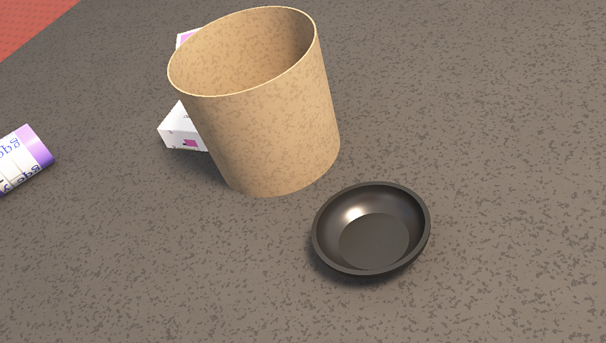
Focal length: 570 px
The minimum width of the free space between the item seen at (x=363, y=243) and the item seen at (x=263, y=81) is 4 centimetres.
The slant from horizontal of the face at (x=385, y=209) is 31°.
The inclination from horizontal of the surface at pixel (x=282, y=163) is 88°.
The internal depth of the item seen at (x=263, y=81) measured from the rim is 10 centimetres.
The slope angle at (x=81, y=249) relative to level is 0°.
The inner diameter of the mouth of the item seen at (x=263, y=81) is 12 centimetres.
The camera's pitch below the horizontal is 42°.
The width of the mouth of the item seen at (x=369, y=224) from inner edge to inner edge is 8 centimetres.
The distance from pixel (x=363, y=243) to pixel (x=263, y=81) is 20 centimetres.
